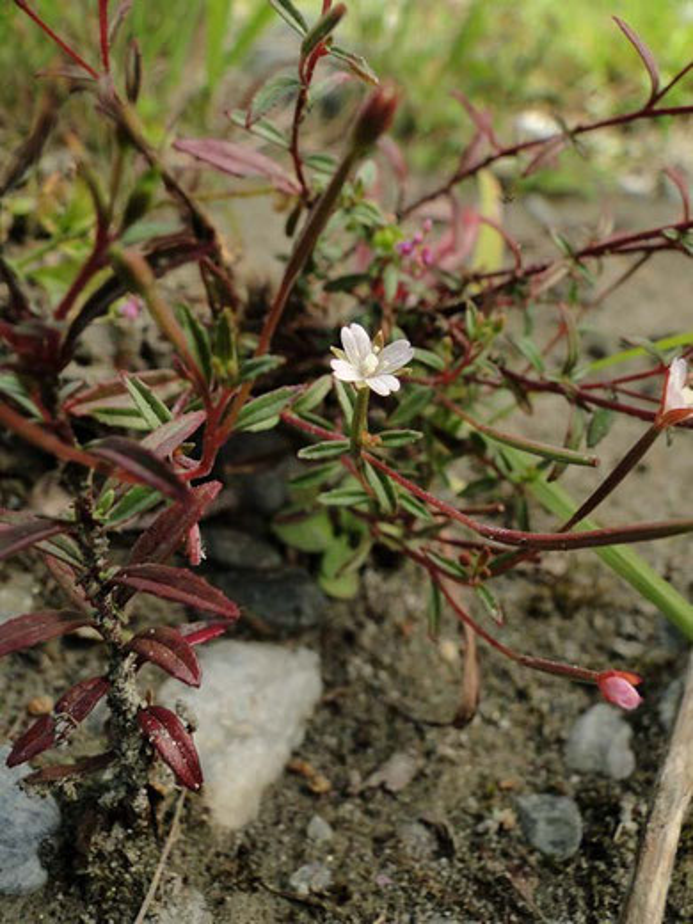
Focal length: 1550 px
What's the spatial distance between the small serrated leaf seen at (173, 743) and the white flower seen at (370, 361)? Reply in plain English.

About 5.5 cm, straight-line.

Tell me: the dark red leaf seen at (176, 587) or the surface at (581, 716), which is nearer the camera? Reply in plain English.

The dark red leaf seen at (176, 587) is closest.

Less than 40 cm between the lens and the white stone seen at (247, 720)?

Yes

